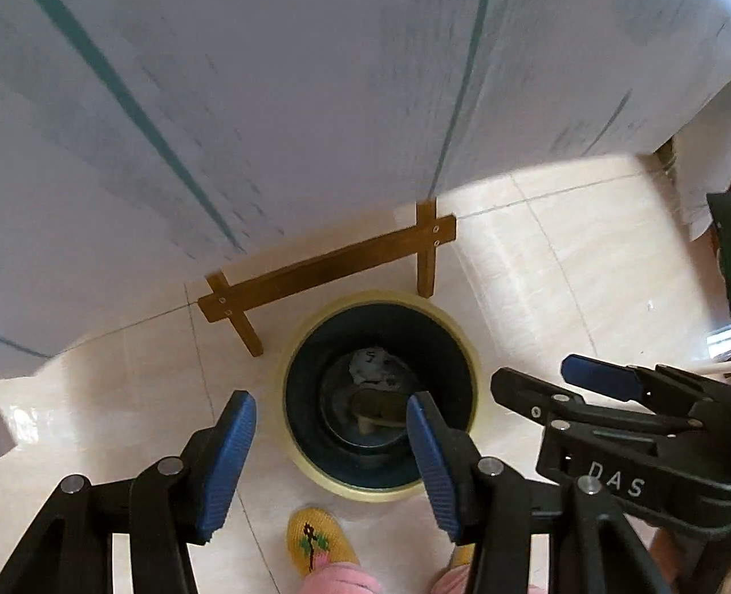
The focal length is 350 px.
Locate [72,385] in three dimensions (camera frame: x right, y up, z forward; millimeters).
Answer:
(-647, -195, 566)

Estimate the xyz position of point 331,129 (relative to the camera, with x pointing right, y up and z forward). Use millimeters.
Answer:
(-8, 41, 79)

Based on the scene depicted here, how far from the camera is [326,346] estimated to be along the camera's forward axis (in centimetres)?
48.3

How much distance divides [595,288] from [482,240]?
309 millimetres

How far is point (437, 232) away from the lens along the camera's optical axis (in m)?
0.538

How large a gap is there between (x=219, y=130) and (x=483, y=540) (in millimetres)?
99

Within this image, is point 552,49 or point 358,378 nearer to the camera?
point 552,49

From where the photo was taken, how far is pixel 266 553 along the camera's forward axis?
513 millimetres

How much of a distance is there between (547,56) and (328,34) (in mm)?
62

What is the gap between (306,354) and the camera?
437mm

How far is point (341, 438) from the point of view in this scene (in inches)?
21.18

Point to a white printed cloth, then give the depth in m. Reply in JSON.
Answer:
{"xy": [228, 117], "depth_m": 0.063}

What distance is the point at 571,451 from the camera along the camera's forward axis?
96mm

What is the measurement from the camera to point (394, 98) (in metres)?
0.076

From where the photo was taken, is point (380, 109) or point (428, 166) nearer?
point (380, 109)

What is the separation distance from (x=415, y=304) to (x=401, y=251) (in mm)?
153

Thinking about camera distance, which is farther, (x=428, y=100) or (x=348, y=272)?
(x=348, y=272)

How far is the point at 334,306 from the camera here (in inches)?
16.57
